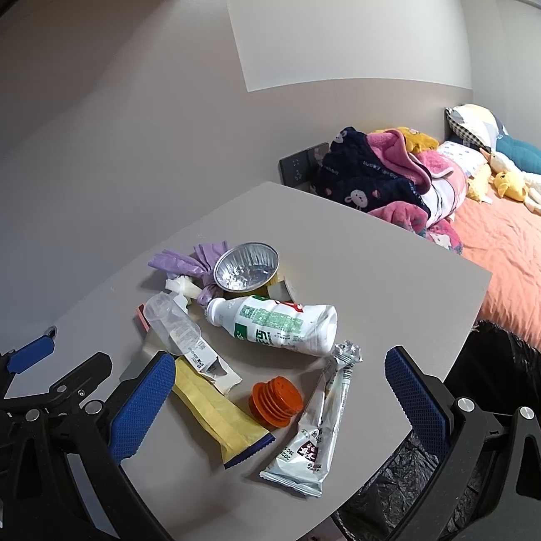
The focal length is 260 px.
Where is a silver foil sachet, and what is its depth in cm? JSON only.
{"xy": [317, 433], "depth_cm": 18.0}
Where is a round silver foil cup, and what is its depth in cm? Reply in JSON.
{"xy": [246, 266], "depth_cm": 33.7}
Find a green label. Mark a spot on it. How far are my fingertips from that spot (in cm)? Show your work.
Where the fingertips would meet: pixel (283, 350), depth: about 12.9 cm
Green label: pixel (280, 327), depth: about 22.7 cm
Ahead = object depth - fingertip depth = 22.7 - 12.9 = 9.8 cm
Right of the fingertips: about -0.2 cm
Down from the fingertips: about 0.6 cm
Straight-line distance = sqrt(ahead^2 + right^2 + down^2) = sqrt(9.8^2 + (-0.2)^2 + 0.6^2) = 9.8 cm
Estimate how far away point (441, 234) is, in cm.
59.6
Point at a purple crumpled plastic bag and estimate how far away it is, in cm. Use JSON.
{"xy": [188, 264], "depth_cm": 33.4}
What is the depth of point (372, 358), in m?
0.230
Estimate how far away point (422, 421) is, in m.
0.069
